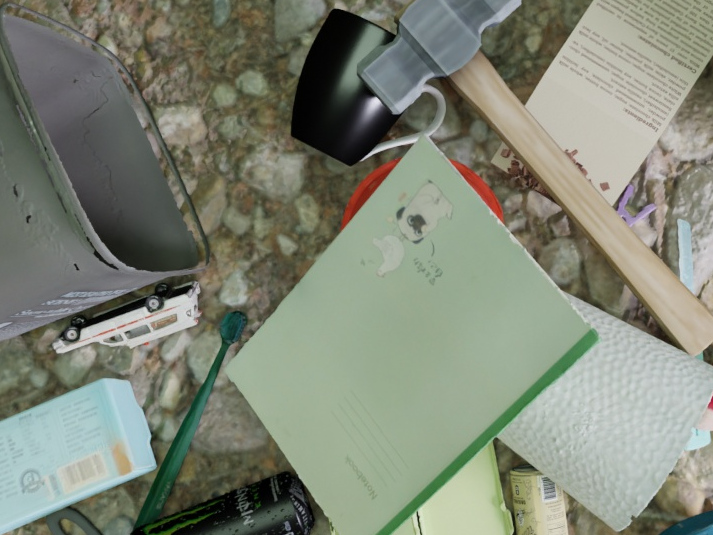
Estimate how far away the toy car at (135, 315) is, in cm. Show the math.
Edge pixels: (52, 348), (200, 292)
Physical size: about 12.3 cm
Apparent size = sqrt((200 - 52)^2 + (348 - 292)^2) = 158 px
Focal length: about 920 px
Distance from the camera = focal length * physical size / apparent size = 920 * 12.3 / 158 = 71.6 cm
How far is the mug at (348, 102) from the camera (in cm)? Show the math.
Edge pixels: (382, 28), (320, 152)
Physical size: about 10.7 cm
Apparent size = sqrt((382 - 320)^2 + (152 - 28)^2) = 139 px
Distance from the camera = focal length * physical size / apparent size = 920 * 10.7 / 139 = 70.8 cm
